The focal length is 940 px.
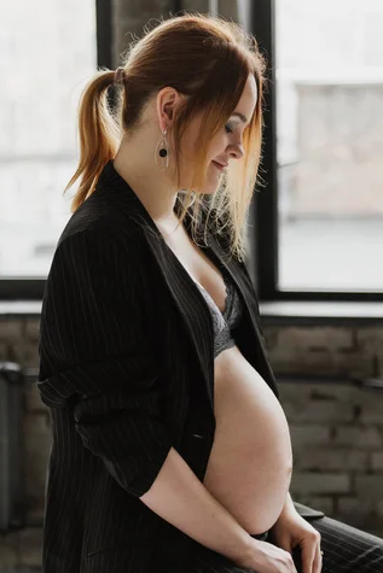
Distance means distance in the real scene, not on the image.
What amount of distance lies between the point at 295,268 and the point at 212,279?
66.8 inches

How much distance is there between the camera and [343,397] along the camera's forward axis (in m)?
3.08

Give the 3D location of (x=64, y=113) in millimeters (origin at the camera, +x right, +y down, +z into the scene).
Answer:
(-455, -620, 3360)

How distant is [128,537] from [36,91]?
2.30 meters

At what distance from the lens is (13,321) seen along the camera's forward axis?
321cm

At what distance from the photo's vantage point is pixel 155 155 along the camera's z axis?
58.1 inches

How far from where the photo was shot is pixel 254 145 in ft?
5.42

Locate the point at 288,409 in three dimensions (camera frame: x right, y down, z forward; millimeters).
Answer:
(318, 405, 3095)

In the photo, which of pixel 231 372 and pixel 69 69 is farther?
pixel 69 69

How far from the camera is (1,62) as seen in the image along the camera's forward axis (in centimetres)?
338

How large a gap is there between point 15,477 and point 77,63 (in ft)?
4.78

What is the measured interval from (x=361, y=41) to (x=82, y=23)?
38.1 inches

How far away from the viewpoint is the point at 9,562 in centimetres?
319

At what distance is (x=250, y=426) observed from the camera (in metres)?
1.54

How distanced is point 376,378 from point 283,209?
0.68 meters

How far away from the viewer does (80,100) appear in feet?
5.15

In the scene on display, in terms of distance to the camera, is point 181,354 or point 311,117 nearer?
point 181,354

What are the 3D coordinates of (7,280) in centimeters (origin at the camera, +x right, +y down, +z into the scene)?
(-67, -2, 344)

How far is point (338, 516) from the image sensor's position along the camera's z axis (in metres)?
3.12

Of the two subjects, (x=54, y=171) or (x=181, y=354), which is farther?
(x=54, y=171)

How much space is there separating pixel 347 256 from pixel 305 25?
807mm
